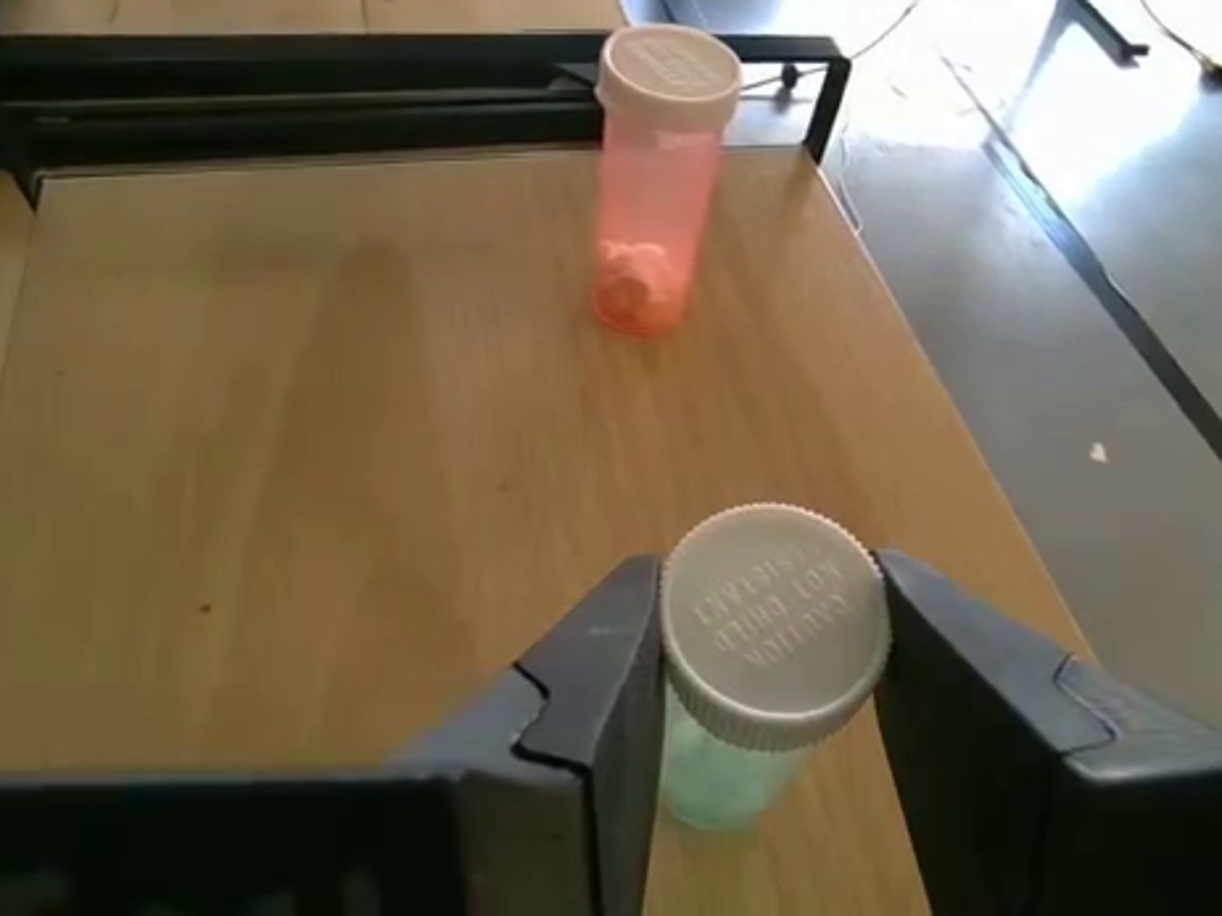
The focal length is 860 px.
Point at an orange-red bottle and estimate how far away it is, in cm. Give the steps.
Pixel: (655, 178)
Edge pixels: (664, 332), (671, 25)
Size in the image = √((671 - 664)² + (332 - 25)²) = 307 px
Actual size ≈ 6.6 cm
Depth = focal length · actual size / size in the image = 860 · 6.6 / 307 = 18.5 cm
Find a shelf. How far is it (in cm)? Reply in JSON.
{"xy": [362, 442], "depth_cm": 17.3}
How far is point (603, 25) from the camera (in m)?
0.546
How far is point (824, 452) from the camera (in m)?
0.192
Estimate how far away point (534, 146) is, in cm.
47.4
